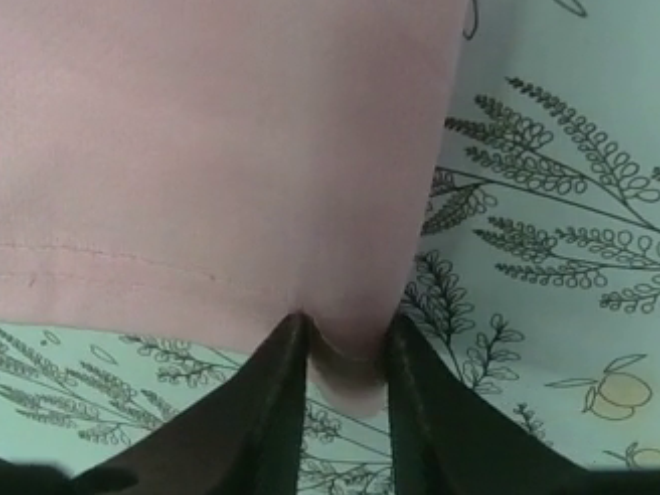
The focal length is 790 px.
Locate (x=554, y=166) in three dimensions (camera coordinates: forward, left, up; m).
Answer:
(0.118, -0.034, 0.012)

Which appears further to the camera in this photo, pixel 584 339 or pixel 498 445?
pixel 584 339

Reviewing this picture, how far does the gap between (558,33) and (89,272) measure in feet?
0.334

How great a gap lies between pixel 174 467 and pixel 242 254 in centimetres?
7.1

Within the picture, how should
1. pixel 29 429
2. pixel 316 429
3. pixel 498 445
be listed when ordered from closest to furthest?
pixel 498 445 → pixel 316 429 → pixel 29 429

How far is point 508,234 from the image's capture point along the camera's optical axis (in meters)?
0.129

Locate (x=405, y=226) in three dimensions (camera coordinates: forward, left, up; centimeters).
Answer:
(13.2, -1.3, 0.4)

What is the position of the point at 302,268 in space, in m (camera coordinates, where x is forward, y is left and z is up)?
(0.144, 0.005, -0.004)

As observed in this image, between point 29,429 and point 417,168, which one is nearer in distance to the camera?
point 417,168

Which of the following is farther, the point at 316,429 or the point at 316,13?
the point at 316,429

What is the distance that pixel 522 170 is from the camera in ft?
0.396

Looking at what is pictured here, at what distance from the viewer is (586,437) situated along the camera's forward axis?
0.155 metres

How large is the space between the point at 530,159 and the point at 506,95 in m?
0.011

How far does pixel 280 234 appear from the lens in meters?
0.141

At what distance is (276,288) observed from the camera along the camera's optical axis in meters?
0.150

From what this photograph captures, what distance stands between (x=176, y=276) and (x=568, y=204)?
0.076 m

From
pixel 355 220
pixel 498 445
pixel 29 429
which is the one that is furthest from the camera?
pixel 29 429

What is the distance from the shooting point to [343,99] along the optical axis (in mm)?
119

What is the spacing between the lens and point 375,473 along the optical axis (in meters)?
0.184

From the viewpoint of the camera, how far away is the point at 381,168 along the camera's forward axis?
125 mm

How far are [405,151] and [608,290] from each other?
42mm

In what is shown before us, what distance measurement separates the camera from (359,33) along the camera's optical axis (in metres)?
0.112

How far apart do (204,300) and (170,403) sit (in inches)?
1.74
